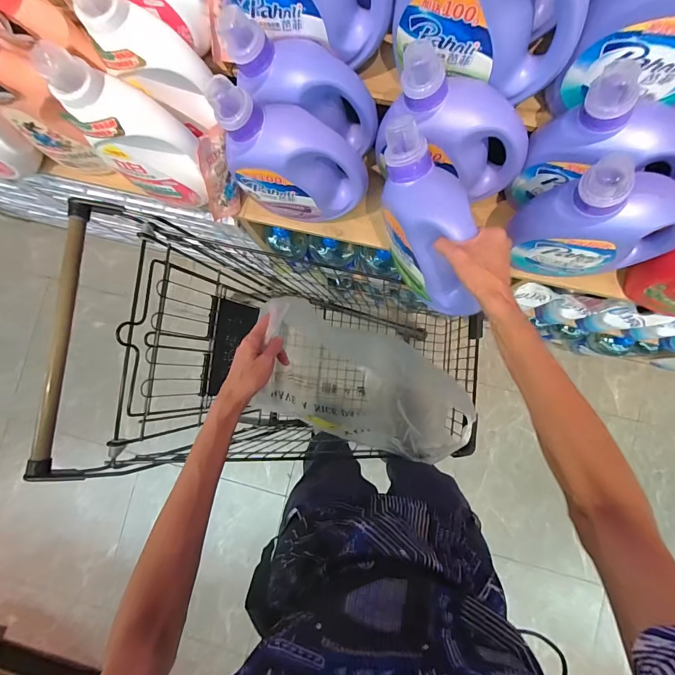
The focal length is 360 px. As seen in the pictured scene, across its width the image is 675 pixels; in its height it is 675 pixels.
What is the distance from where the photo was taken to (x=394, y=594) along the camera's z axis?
0.34 m

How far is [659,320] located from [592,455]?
685 mm

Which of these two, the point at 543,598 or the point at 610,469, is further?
the point at 543,598

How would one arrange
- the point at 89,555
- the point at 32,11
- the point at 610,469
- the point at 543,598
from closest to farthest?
the point at 610,469, the point at 32,11, the point at 543,598, the point at 89,555

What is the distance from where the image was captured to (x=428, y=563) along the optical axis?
1.312ft

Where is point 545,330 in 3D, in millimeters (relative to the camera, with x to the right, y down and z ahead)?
(644, -22, 1119)

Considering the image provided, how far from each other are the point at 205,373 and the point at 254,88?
538 mm

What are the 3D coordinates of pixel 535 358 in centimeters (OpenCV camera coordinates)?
(21.5, 2.3, 39.2)

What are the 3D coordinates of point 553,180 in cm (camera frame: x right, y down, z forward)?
(34.7, -25.1, 57.9)

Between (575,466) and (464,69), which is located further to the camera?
(464,69)

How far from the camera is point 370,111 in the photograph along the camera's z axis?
1.913 feet

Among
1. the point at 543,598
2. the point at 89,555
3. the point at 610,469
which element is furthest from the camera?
the point at 89,555

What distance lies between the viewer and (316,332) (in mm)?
1017

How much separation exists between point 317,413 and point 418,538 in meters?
0.49

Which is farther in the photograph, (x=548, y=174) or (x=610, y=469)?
(x=548, y=174)

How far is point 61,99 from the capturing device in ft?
1.62

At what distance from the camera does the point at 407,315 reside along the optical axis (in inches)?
38.65

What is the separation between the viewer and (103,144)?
22.27 inches

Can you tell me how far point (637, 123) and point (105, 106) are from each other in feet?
2.36

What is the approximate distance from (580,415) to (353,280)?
677 mm

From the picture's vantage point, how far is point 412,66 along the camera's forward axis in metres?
0.46

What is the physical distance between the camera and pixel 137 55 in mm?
524

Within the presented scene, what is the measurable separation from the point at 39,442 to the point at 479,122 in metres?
0.83
